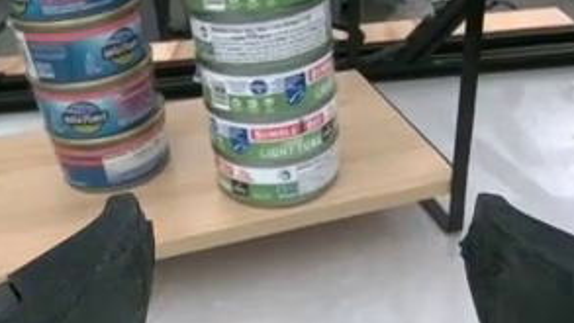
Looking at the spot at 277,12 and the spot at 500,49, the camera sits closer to the spot at 277,12.
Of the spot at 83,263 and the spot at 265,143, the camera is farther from the spot at 265,143.
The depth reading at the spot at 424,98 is 61.9 centimeters.
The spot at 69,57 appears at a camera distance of 37.8 centimeters.
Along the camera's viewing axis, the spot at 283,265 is 43.2 centimeters out.
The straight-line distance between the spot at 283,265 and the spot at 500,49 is 38.9 centimeters.
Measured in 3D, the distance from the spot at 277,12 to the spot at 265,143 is 8.1 centimeters.
